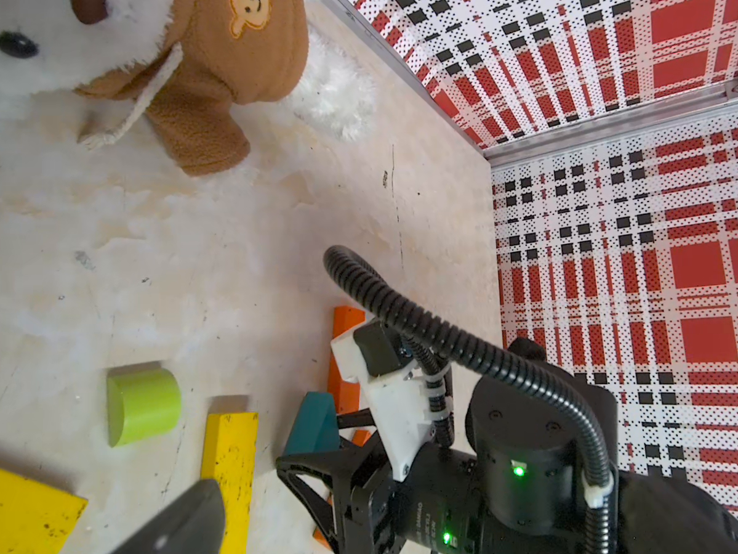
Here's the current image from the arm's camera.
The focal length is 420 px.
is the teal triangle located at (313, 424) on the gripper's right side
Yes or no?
No.
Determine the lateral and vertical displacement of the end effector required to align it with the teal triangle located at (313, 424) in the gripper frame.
Left: 84 millimeters, down: 159 millimeters.
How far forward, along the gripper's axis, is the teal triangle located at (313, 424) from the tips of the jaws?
Approximately 172 millimeters.
